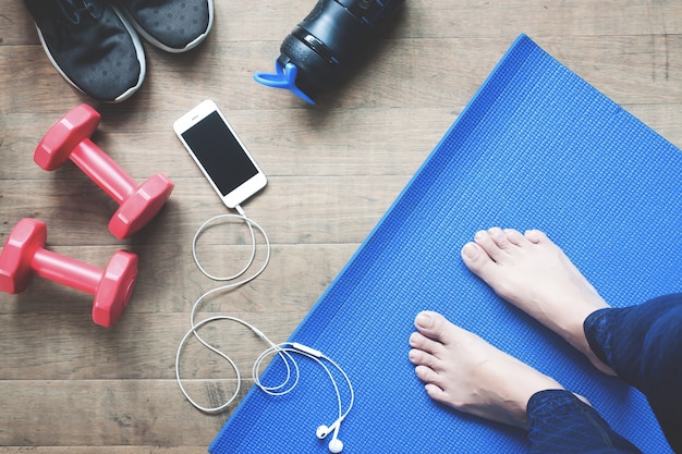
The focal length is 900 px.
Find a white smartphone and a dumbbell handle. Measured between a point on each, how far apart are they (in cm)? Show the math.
White smartphone: pixel (219, 154), depth ≈ 107.2 cm
Dumbbell handle: pixel (67, 271), depth ≈ 102.7 cm
Offset in the image plane ≈ 21.7 cm
Depth offset = 107.2 - 102.7 = 4.5 cm
Total distance = √(offset in the image plane² + depth offset²) = √(21.7² + 4.5²) = 22.2 cm
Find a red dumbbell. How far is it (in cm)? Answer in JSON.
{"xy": [102, 170], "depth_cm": 102.9}
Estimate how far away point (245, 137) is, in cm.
108.0
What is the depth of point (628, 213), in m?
1.058
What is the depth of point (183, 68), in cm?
108.9
